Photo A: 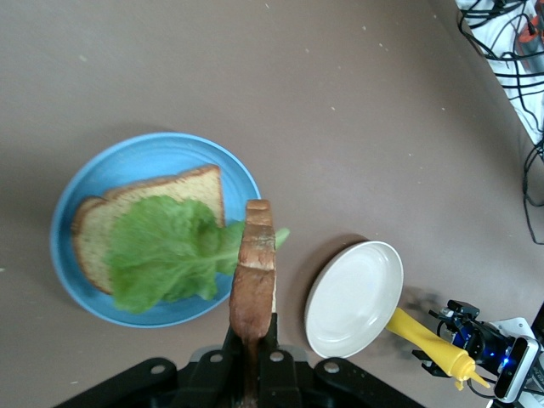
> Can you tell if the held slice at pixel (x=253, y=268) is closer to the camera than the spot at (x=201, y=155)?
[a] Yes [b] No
[a] Yes
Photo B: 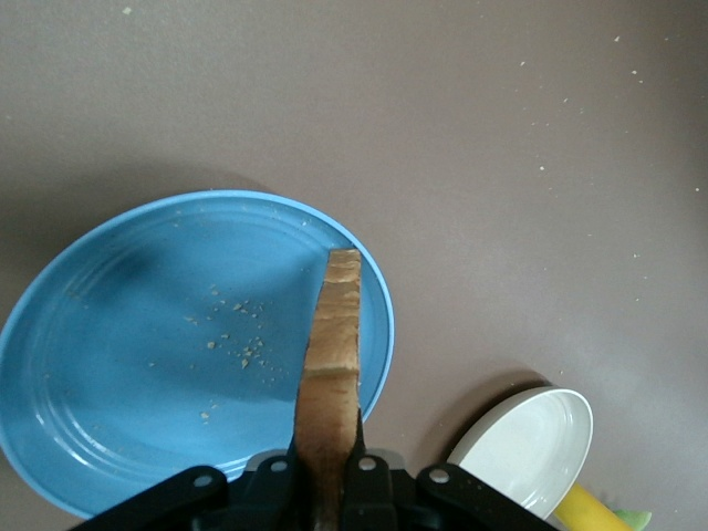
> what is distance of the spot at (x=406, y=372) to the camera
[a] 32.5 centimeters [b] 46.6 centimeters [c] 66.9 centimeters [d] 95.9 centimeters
[a] 32.5 centimeters
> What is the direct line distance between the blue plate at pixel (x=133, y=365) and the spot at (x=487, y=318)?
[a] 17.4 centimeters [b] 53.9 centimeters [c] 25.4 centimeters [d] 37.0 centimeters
[c] 25.4 centimeters
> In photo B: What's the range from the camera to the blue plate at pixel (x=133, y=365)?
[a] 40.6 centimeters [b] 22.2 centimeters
[b] 22.2 centimeters
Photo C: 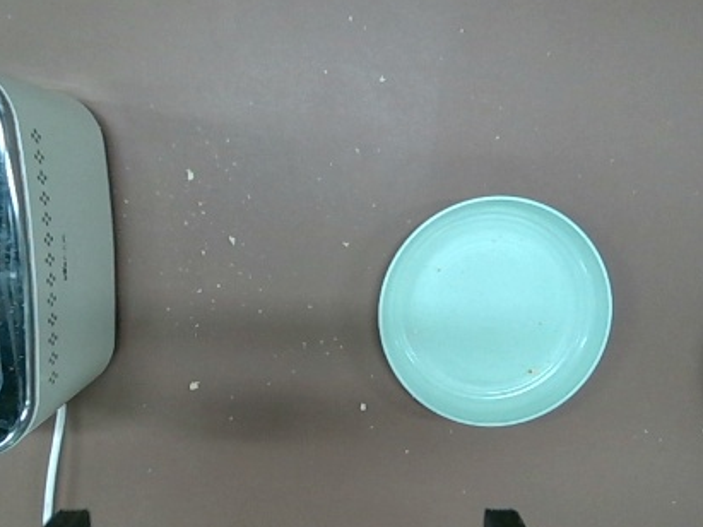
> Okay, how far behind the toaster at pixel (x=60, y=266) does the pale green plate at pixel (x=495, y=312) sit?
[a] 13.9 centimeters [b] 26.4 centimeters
[a] 13.9 centimeters
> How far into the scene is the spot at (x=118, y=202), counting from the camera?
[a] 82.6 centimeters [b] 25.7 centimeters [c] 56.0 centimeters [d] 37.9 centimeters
[c] 56.0 centimeters
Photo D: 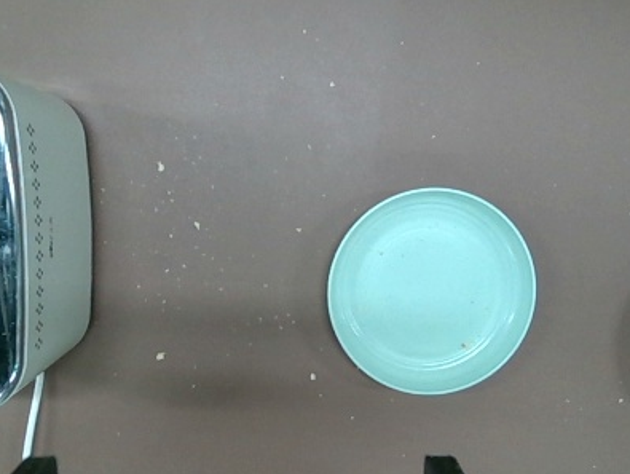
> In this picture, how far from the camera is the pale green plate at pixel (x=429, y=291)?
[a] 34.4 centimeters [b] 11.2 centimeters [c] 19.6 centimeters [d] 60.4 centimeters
[d] 60.4 centimeters
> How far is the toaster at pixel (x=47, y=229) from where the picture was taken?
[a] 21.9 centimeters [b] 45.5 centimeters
[b] 45.5 centimeters
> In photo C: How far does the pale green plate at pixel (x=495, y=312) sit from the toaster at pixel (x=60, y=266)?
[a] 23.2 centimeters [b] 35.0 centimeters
[b] 35.0 centimeters
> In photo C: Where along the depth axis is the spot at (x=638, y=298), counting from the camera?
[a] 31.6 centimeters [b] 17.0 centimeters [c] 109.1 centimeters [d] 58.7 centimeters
[d] 58.7 centimeters
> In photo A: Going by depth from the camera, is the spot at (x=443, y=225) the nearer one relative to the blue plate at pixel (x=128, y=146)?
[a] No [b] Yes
[a] No
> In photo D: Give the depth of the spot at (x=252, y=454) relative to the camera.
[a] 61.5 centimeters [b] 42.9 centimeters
[a] 61.5 centimeters
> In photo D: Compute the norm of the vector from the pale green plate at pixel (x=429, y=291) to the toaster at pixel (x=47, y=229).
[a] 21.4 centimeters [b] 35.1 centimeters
[b] 35.1 centimeters
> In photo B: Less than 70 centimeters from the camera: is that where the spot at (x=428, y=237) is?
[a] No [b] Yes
[b] Yes
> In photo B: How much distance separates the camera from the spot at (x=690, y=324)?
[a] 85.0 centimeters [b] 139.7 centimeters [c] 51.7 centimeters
[c] 51.7 centimeters
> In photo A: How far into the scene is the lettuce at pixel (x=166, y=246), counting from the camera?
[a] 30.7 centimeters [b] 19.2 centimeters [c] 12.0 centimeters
[a] 30.7 centimeters
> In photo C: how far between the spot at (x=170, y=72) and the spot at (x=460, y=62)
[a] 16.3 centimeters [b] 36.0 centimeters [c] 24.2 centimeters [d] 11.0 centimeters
[c] 24.2 centimeters
